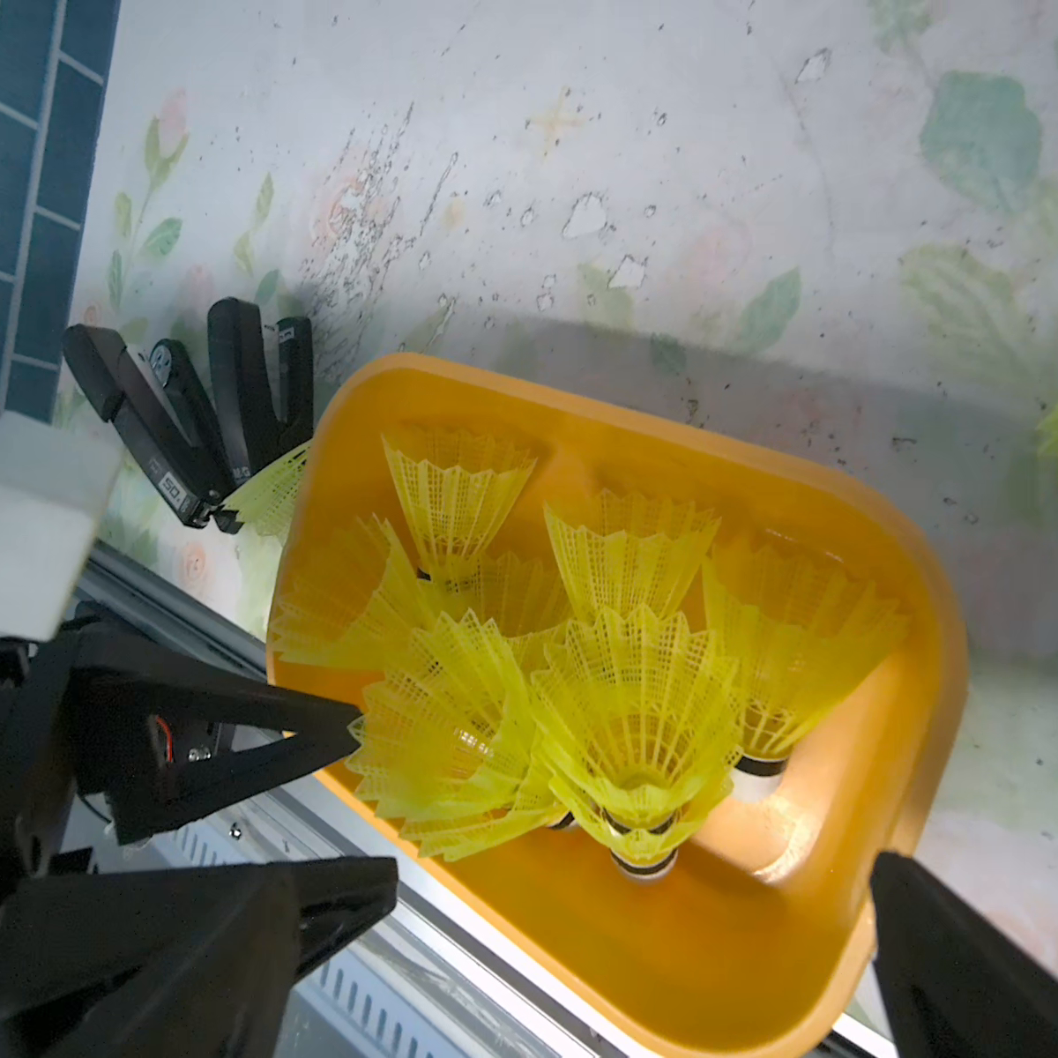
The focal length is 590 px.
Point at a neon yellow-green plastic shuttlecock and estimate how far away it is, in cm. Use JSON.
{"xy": [631, 545], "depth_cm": 19.6}
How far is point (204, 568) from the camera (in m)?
0.402
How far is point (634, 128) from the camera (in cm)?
25.9
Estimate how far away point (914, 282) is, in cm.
20.6
